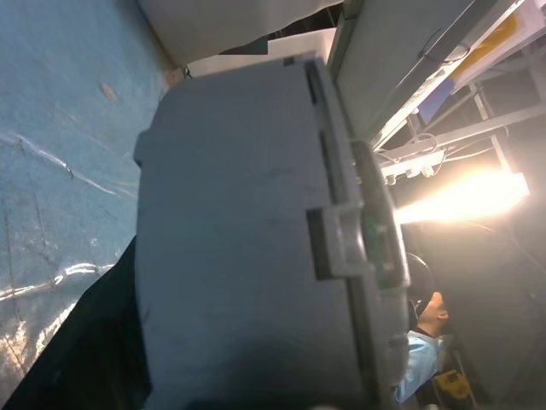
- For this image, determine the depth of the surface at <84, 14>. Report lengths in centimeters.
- approx. 29.4 cm
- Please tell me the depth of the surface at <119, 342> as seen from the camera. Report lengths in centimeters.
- approx. 6.2 cm
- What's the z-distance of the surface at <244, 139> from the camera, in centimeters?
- approx. 6.0 cm
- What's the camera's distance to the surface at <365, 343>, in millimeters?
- approx. 59 mm
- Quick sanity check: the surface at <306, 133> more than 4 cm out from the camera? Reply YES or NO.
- YES
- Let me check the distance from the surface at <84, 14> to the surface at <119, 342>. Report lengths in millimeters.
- approx. 335 mm
